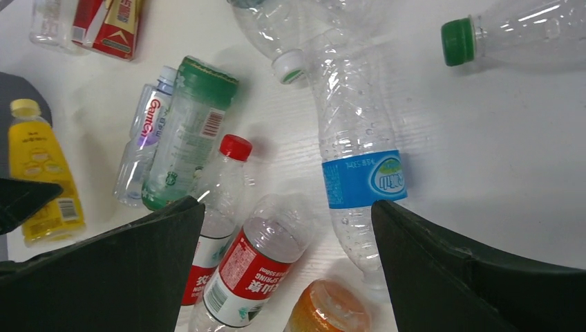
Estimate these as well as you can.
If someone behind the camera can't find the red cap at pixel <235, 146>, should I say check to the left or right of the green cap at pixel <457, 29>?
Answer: left
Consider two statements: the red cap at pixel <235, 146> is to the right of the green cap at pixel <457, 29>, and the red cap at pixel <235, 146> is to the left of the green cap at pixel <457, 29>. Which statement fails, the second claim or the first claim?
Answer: the first claim
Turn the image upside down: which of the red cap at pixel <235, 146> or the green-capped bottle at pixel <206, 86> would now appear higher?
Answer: the red cap
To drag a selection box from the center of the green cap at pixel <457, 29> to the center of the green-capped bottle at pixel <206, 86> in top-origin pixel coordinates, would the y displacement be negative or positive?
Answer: positive
